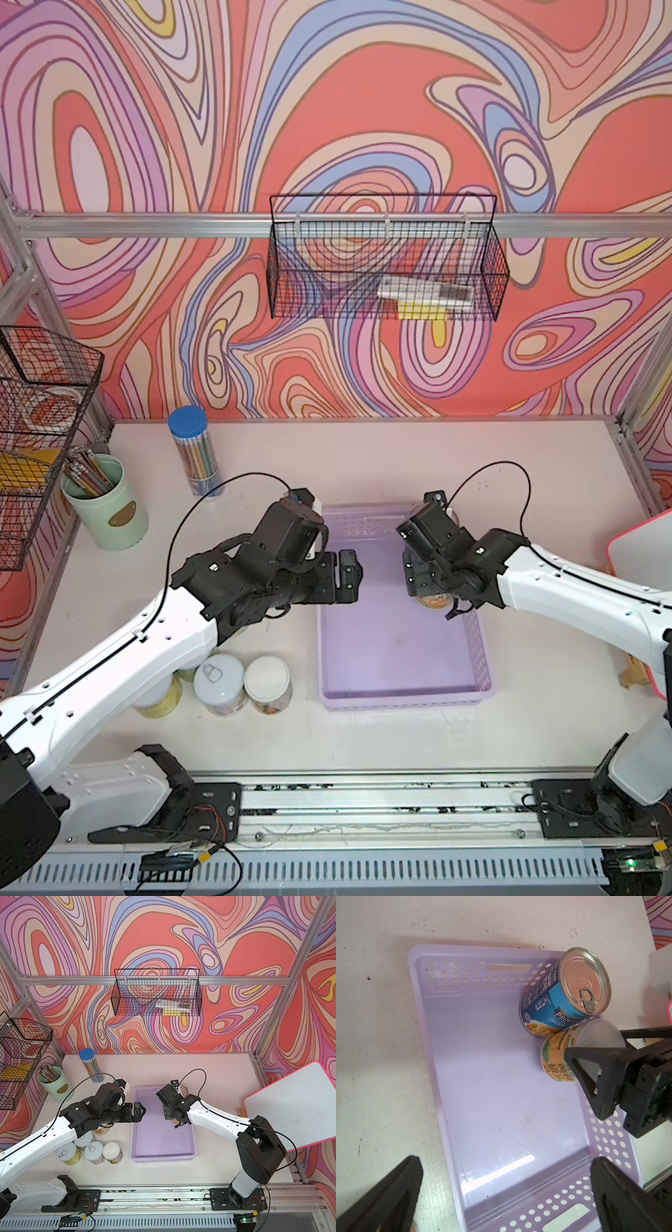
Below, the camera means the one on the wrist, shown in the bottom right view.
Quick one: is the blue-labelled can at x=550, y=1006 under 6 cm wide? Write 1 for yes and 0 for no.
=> 0
